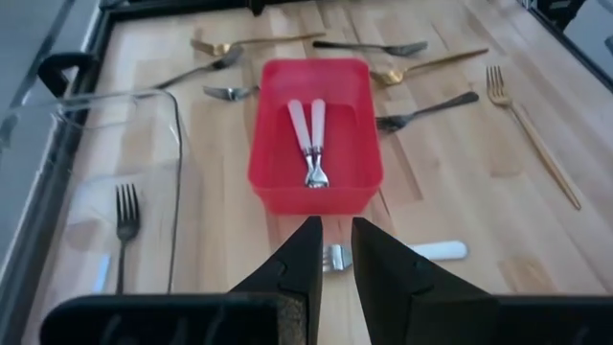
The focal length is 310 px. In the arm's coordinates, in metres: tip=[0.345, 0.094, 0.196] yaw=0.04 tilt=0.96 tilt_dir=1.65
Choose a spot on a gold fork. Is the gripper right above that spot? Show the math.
Gold fork: at (499, 96)
Where the gripper would land: (333, 326)
Error right in the image ≈ 0.243 m
Error up in the image ≈ 0.288 m
Image right, in the arm's axes = (cos(yaw), sin(yaw)) = (cos(0.04), sin(0.04)) = (0.999, 0.040)
Image up, in the arm's axes = (-sin(yaw), cos(yaw)) = (-0.040, 0.999)
Move = error right × image right + error up × image up = 0.243 × (0.999, 0.040) + 0.288 × (-0.040, 0.999) = (0.231, 0.297) m
New position = tip + move = (0.345, 0.094) + (0.231, 0.297) = (0.576, 0.391) m
Distance to move = √(0.231² + 0.297²) = 0.376 m
Lined up (within 0.02 m)? 0.376 ≥ 0.02, so no
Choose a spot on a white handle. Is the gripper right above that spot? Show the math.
White handle: at (318, 105)
Where the gripper would land: (333, 326)
Error right in the image ≈ -0.008 m
Error up in the image ≈ 0.264 m
Image right, in the arm's axes = (cos(yaw), sin(yaw)) = (cos(0.04), sin(0.04)) = (0.999, 0.040)
Image up, in the arm's axes = (-sin(yaw), cos(yaw)) = (-0.040, 0.999)
Move = error right × image right + error up × image up = -0.008 × (0.999, 0.040) + 0.264 × (-0.040, 0.999) = (-0.019, 0.263) m
New position = tip + move = (0.345, 0.094) + (-0.019, 0.263) = (0.326, 0.357) m
Distance to move = √((-0.019)² + 0.263²) = 0.264 m
Lined up (within 0.02 m)? 0.264 ≥ 0.02, so no
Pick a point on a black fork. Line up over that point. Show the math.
Black fork: at (128, 214)
Where the gripper would land: (333, 326)
Error right in the image ≈ -0.217 m
Error up in the image ≈ 0.109 m
Image right, in the arm's axes = (cos(yaw), sin(yaw)) = (cos(0.04), sin(0.04)) = (0.999, 0.040)
Image up, in the arm's axes = (-sin(yaw), cos(yaw)) = (-0.040, 0.999)
Move = error right × image right + error up × image up = -0.217 × (0.999, 0.040) + 0.109 × (-0.040, 0.999) = (-0.221, 0.100) m
New position = tip + move = (0.345, 0.094) + (-0.221, 0.100) = (0.124, 0.194) m
Distance to move = √((-0.221)² + 0.100²) = 0.243 m
Lined up before the move (within 0.02 m)? 0.243 ≥ 0.02, so no
